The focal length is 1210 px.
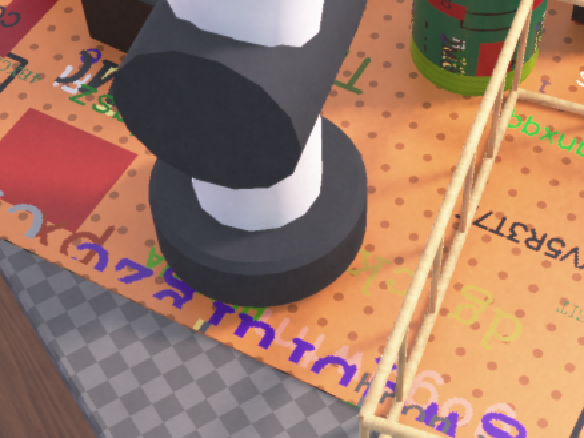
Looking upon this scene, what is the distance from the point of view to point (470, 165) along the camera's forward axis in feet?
1.748

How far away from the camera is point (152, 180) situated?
1.856 ft

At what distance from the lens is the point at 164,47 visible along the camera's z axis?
17.55 inches

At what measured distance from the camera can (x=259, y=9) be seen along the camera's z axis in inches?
17.06

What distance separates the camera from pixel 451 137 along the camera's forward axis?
0.617 meters

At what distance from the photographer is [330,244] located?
0.541 metres

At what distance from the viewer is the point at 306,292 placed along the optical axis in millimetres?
555

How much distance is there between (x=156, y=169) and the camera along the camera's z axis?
1.863ft

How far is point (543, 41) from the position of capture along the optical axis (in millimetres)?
654

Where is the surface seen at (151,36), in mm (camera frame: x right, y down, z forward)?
(-52, -67, 455)
